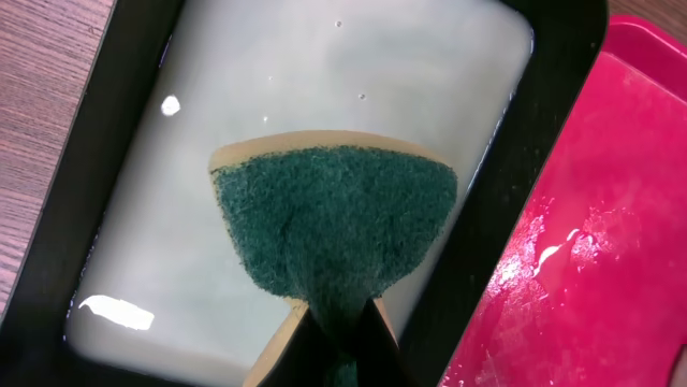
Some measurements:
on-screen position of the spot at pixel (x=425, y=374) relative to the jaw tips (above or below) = below
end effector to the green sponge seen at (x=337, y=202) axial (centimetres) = 0.8
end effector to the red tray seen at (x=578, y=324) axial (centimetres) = 9.8
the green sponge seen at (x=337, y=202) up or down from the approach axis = up
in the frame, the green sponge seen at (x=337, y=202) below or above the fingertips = above
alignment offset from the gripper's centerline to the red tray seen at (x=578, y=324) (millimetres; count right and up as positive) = (157, -106)
